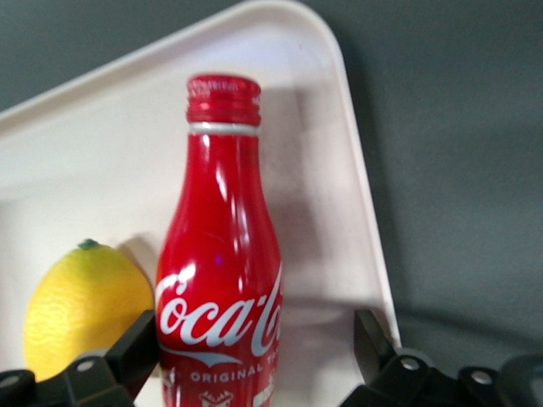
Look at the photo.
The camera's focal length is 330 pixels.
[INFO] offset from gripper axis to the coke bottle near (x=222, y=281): Left by 9 millimeters, up by 30 millimeters.
